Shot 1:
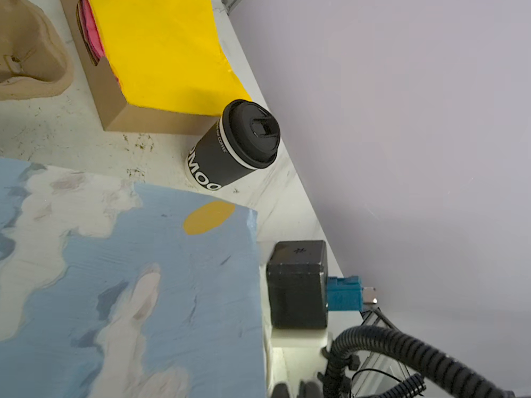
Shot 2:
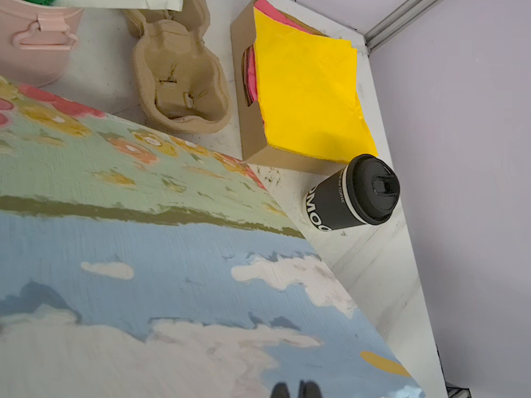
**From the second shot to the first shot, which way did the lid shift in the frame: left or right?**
left

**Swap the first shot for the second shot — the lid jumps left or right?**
right

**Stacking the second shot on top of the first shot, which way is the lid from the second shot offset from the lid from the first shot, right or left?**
right

